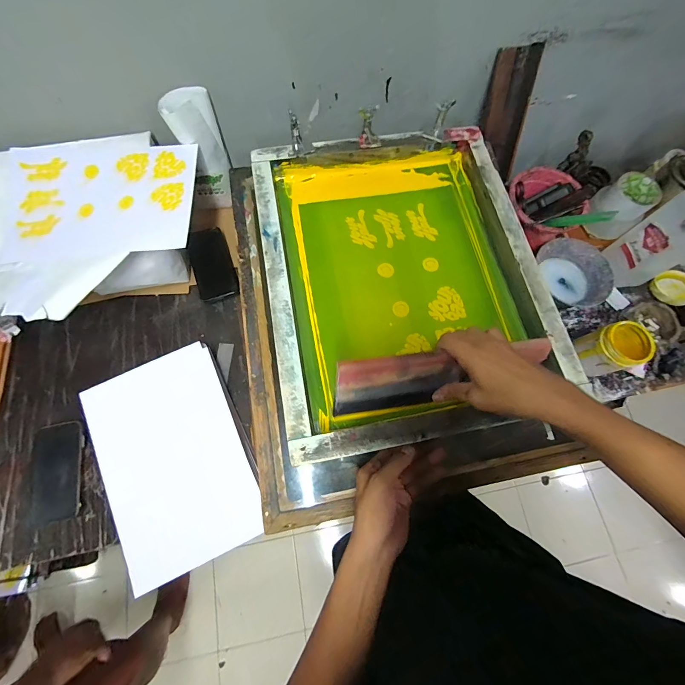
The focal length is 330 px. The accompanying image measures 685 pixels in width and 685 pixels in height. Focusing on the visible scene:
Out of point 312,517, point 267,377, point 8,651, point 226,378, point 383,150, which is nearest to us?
point 312,517

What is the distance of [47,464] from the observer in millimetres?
575

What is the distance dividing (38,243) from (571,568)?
6.359ft

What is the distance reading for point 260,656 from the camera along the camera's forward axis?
3.714ft

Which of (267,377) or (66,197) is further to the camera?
(66,197)

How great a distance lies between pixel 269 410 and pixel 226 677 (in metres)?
1.23

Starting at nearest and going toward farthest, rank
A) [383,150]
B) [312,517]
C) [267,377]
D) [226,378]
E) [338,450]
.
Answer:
[338,450] < [312,517] < [267,377] < [383,150] < [226,378]

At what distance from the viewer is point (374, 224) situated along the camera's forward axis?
1.840ft

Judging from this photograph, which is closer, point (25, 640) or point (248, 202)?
point (248, 202)

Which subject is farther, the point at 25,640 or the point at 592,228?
the point at 25,640

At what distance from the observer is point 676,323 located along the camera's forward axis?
650 mm

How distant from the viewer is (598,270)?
681 mm

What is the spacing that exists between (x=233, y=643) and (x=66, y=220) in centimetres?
138.1

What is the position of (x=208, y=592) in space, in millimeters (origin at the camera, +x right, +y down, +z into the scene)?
(-479, 895, 1173)

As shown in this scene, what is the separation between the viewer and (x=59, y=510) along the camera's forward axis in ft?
1.80

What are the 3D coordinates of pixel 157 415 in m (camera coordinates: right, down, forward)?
(-0.351, 0.139, 0.621)

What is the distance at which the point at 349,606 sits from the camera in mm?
333

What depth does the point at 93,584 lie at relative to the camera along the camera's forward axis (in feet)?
3.92

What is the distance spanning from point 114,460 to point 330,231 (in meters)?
0.54

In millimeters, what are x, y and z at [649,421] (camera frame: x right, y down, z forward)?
(1307, 337, 1396)

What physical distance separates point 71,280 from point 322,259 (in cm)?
40.0

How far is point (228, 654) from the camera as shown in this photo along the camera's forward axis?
1.12 m

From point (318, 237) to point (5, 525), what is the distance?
70.6 cm
